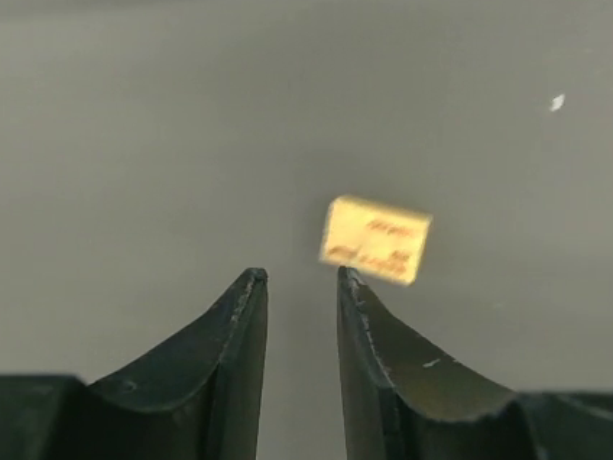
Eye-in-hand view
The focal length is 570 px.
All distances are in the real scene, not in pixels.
(1) how far between the spot at pixel (561, 191) and the spot at pixel (337, 96)
Reply in plain English.
Solution: Close to 7.9 centimetres.
(2) Which has the larger depth value, the spot at pixel (584, 145) or the spot at pixel (57, 10)? Reply in plain English.
Solution: The spot at pixel (57, 10) is farther.
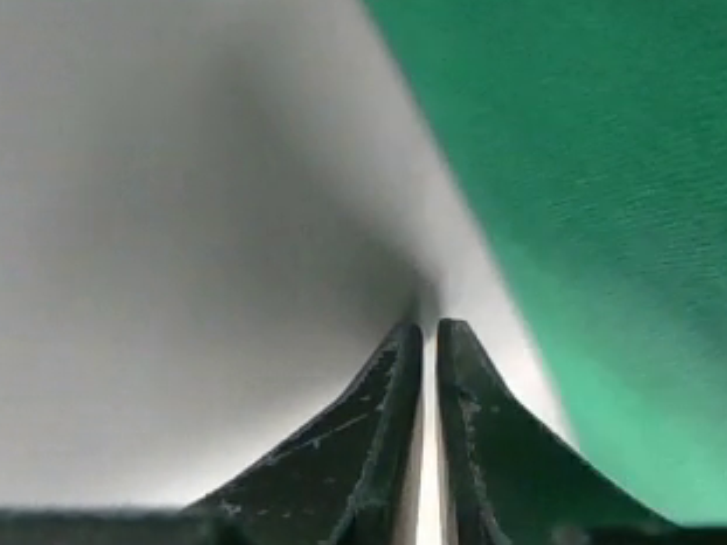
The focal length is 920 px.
(3) how far between the spot at pixel (232, 438) and the spot at pixel (389, 335)
Reply in plain English.
Solution: Close to 2.9 centimetres.
(4) Which has the larger depth value, the spot at pixel (31, 47) or the spot at pixel (87, 387)? Reply in plain English.
Solution: The spot at pixel (87, 387) is farther.
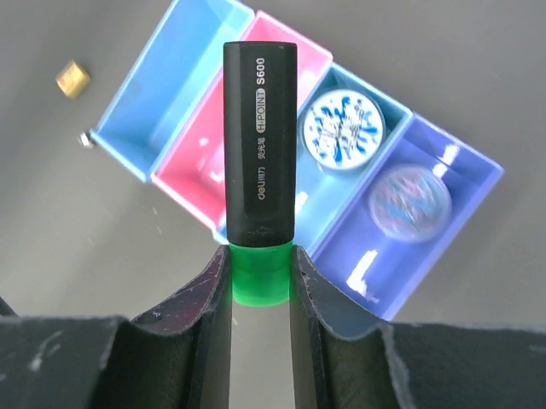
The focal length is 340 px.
(5) how far between the spot at pixel (490, 256) and the spot at pixel (351, 245)
Reply in plain English.
Solution: Close to 12.3 centimetres.
(6) Which has the larger depth value, the spot at pixel (150, 187) or the spot at pixel (436, 306)? Reply in plain English.
Solution: The spot at pixel (150, 187) is farther.
